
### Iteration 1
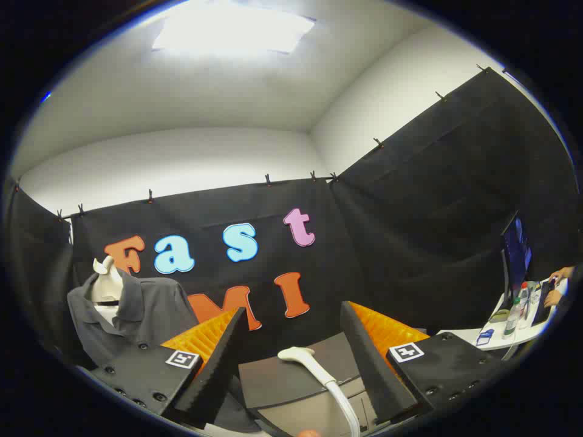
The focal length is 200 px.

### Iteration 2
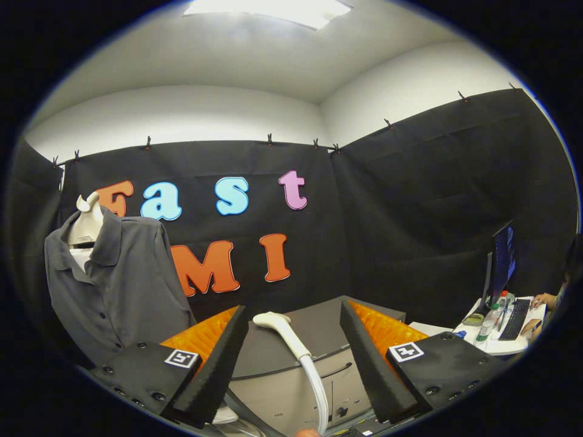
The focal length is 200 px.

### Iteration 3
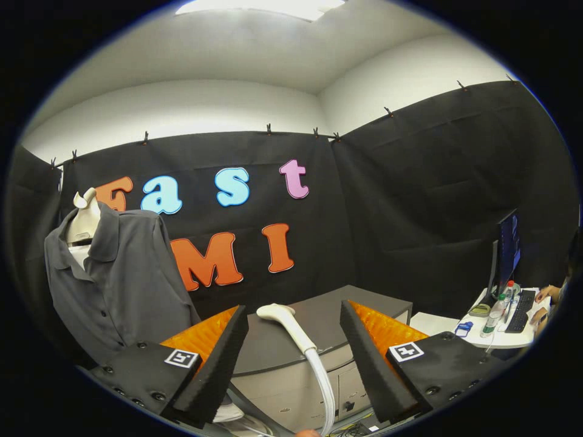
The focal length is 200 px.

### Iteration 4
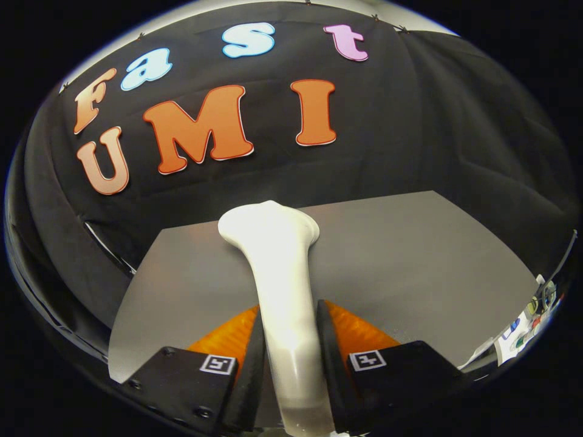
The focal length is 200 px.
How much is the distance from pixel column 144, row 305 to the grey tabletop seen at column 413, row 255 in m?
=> 0.32 m
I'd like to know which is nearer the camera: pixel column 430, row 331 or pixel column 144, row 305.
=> pixel column 430, row 331
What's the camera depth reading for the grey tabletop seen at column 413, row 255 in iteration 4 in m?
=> 0.20 m
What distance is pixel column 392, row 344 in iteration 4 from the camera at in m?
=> 0.07 m
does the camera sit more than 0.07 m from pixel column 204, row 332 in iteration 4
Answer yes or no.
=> yes
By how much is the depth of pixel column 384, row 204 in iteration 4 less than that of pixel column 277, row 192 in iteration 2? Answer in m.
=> 1.09 m
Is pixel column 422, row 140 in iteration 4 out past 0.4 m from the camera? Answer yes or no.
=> yes
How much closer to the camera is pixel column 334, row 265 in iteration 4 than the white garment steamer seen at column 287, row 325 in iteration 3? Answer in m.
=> 0.25 m
